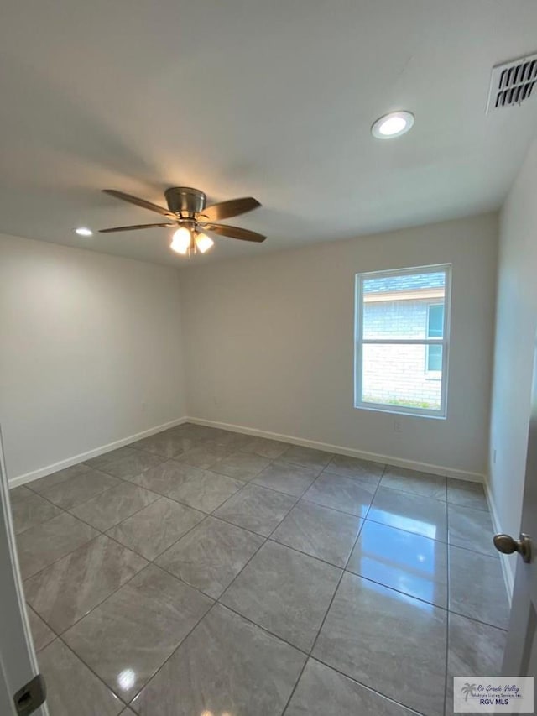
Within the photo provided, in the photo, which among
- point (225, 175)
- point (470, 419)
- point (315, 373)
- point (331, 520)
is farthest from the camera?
point (315, 373)

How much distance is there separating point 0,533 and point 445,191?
284 cm

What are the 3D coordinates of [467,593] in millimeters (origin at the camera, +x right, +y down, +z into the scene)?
(1138, 1346, 1652)

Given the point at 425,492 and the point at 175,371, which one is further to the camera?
the point at 175,371

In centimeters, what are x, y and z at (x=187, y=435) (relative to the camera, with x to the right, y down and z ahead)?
(-118, 113, 423)

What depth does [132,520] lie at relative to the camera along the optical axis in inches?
92.6

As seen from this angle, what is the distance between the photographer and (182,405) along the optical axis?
4.77 metres

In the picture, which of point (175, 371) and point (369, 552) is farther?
point (175, 371)

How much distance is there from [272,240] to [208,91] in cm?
204

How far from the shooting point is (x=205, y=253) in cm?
368

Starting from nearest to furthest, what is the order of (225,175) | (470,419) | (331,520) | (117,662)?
(117,662) < (225,175) < (331,520) < (470,419)

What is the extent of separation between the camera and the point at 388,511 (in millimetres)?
2398

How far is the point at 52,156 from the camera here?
5.10 feet

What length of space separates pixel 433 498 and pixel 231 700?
2118mm

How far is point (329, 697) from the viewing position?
3.97ft

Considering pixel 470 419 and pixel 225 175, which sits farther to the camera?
pixel 470 419

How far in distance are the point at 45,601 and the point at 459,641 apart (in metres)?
2.22

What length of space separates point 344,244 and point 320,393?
5.67 feet

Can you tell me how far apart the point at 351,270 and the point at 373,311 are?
0.52m

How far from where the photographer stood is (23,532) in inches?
88.1

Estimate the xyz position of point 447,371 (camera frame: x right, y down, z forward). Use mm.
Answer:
(1756, 132, 2836)

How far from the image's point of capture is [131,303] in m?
3.91

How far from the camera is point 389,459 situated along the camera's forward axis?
10.4 feet
